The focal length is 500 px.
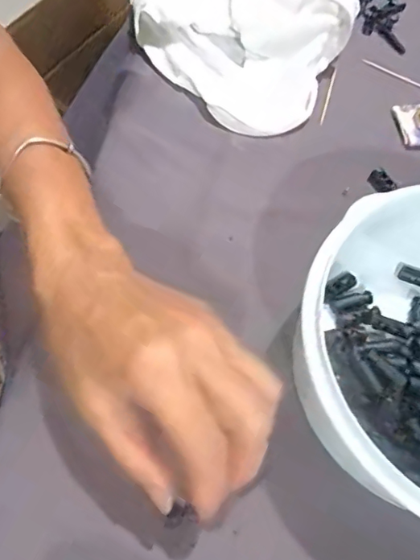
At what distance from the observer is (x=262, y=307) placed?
319 mm

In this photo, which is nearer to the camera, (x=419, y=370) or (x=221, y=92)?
(x=419, y=370)

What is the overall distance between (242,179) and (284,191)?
1.16 inches

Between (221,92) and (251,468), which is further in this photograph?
(221,92)

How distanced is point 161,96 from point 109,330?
223 mm

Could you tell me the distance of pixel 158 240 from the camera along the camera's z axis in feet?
1.07

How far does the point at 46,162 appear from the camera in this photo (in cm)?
27.5

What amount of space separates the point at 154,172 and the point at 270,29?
143 mm

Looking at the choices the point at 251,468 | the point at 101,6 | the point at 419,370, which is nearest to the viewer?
the point at 251,468

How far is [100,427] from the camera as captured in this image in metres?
0.22

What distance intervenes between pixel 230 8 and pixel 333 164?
14.3 centimetres

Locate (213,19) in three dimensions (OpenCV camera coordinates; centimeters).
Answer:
(0.1, -19.7, 37.4)

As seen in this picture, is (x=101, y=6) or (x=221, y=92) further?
(x=101, y=6)

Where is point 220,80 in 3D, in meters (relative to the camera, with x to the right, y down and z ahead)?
(0.006, -0.147, 0.366)

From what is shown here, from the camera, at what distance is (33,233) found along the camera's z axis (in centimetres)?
24.6

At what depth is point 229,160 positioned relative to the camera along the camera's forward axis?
35.2cm

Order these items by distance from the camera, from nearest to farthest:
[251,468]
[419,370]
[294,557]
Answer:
[251,468] → [294,557] → [419,370]

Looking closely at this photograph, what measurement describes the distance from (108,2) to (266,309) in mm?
674

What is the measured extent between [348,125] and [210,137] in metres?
0.10

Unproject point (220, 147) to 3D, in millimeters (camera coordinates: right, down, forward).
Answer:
(6, -94, 354)

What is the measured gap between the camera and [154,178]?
33.9 centimetres

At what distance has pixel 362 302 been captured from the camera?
311mm

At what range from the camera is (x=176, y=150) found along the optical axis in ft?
1.14
